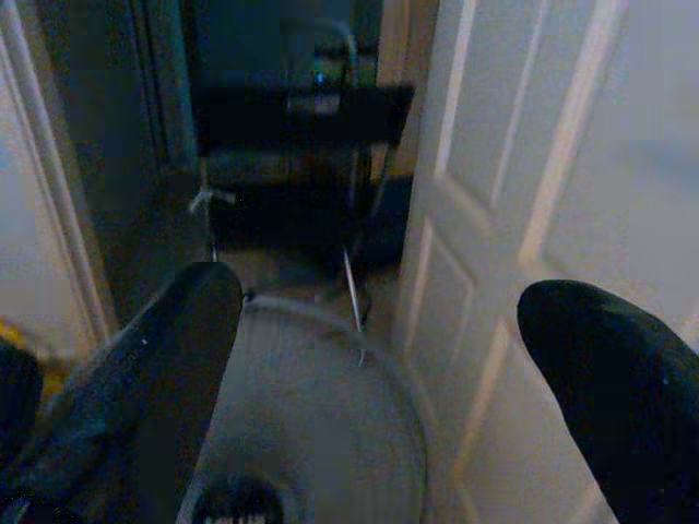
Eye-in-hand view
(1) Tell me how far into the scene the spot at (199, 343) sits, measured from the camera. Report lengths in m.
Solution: around 0.080 m
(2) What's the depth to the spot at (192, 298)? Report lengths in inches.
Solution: around 3.2 in
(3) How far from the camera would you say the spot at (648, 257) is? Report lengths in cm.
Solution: around 37.7 cm
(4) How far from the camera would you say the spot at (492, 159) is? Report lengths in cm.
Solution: around 67.2 cm
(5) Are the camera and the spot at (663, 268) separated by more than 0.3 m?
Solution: yes
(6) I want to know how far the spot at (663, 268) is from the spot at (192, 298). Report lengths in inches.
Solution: around 15.7 in
